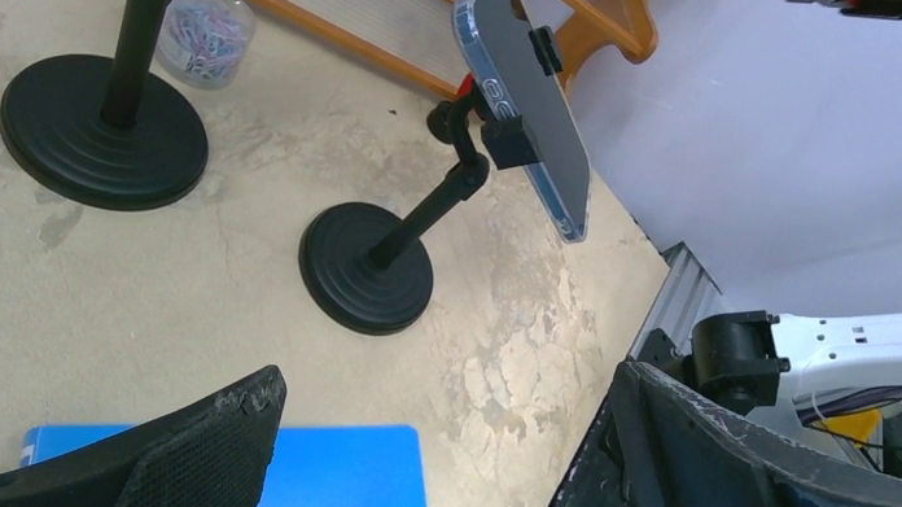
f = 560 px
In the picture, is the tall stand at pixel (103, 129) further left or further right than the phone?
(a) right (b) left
b

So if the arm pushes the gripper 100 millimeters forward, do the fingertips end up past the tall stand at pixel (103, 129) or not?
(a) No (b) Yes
a

